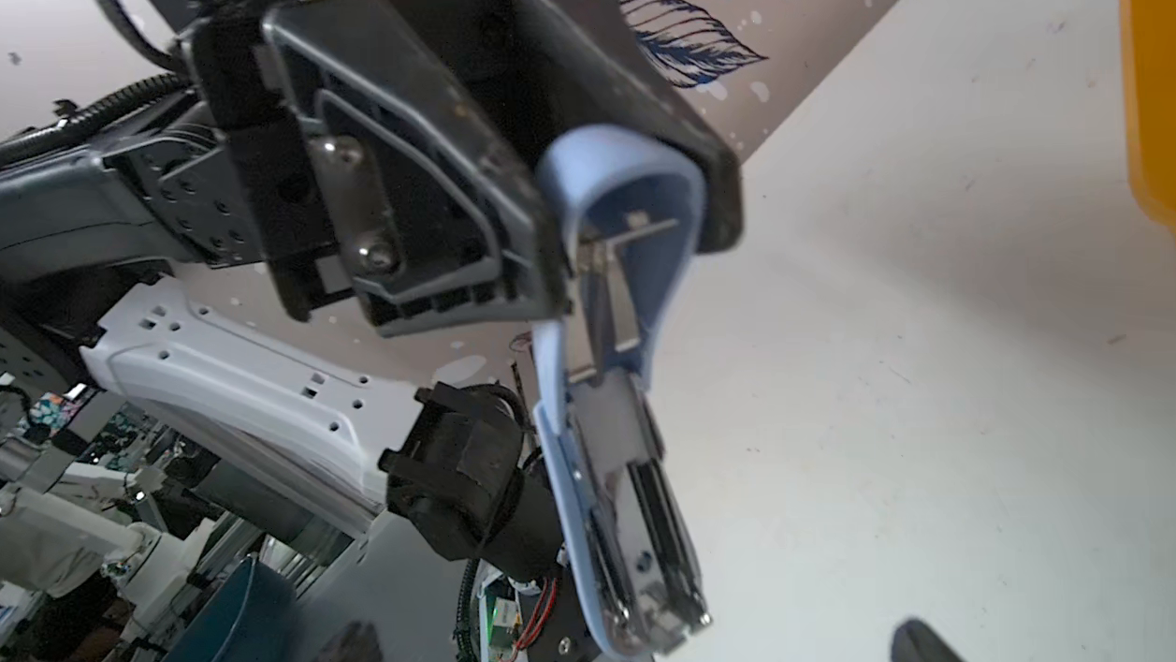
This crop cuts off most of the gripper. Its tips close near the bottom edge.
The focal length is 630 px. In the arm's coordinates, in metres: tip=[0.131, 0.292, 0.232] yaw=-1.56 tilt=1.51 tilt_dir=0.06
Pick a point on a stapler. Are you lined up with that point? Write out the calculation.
Stapler: at (617, 478)
Spot straight below the gripper: below the picture
Gap right in the picture ≈ -0.005 m
Gap up in the picture ≈ 0.037 m
Picture right, in the arm's axes = (cos(yaw), sin(yaw)) = (cos(-1.56), sin(-1.56)) = (0.011, -1.000)
Picture up, in the arm's axes = (-sin(yaw), cos(yaw)) = (1.000, 0.011)
Move = gap right · picture right + gap up · picture up = -0.005 · (0.011, -1.000) + 0.037 · (1.000, 0.011) = (0.037, 0.005) m
Goal = tip + move = (0.131, 0.292) + (0.037, 0.005) = (0.168, 0.297) m
Distance to move = √(0.037² + 0.005²) = 0.037 m
Lined up (within 0.02 m)? 0.037 ≥ 0.02, so no
